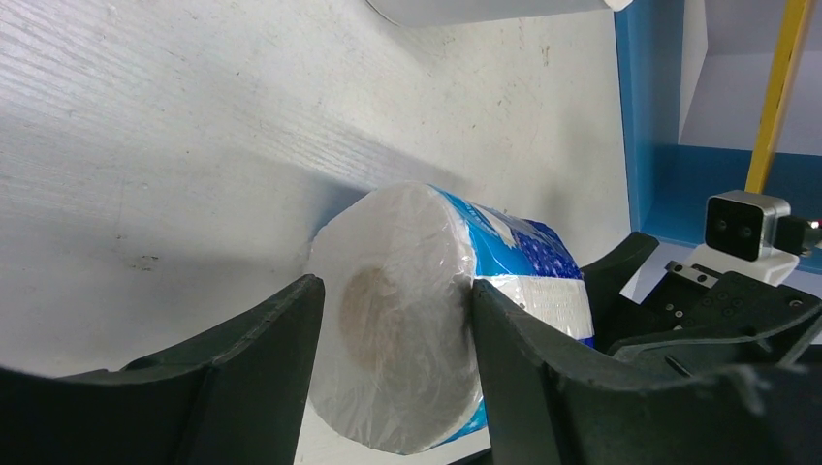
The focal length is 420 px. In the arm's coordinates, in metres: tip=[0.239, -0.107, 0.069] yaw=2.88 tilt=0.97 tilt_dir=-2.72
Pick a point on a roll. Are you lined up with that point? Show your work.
Roll: pixel (403, 251)
Where the gripper would land if it went straight down: (394, 285)
Offset right in the picture: about 0.004 m
Offset up in the picture: about 0.012 m
Picture right, in the arm's axes = (cos(yaw), sin(yaw)) = (cos(2.88), sin(2.88)) = (-0.966, 0.259)
Picture up, in the arm's axes = (-sin(yaw), cos(yaw)) = (-0.259, -0.966)
Move = offset right * picture right + offset up * picture up = 0.004 * (-0.966, 0.259) + 0.012 * (-0.259, -0.966) = (-0.007, -0.011) m
Target = tip + move = (0.239, -0.107) + (-0.007, -0.011) = (0.232, -0.118) m
Distance to move = sqrt((-0.007)^2 + (-0.011)^2) = 0.013 m
Lined up (within 0.02 m)? 0.013 < 0.02, so yes
